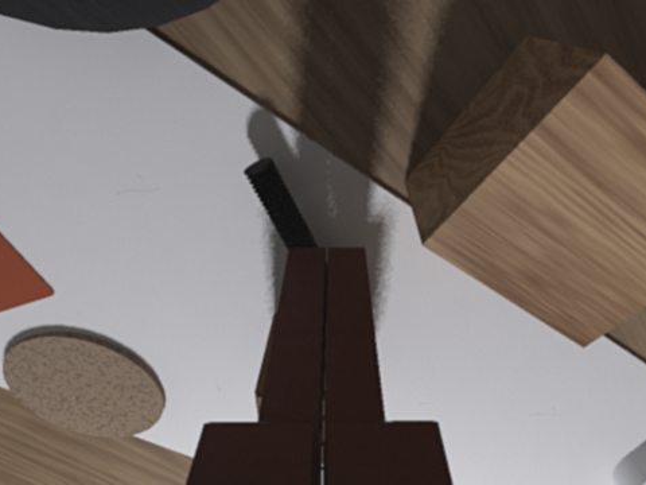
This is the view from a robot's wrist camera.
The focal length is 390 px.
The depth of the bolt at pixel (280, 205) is 14.5 cm.
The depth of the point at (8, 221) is 17.4 cm.
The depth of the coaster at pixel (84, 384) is 22.5 cm.
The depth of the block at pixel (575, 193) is 10.3 cm.
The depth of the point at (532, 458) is 24.7 cm.
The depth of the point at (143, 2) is 11.2 cm.
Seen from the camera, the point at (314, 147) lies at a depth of 14.7 cm.
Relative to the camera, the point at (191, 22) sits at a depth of 13.0 cm.
